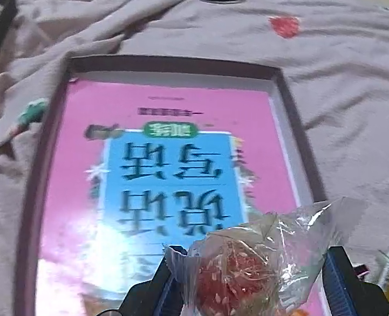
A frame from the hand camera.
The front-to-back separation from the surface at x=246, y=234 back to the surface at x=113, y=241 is 4.9 inches.
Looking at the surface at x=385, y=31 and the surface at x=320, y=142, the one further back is the surface at x=385, y=31.
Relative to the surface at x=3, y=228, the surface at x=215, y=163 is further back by 2.4 inches.
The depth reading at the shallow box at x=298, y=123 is 11.7 inches.
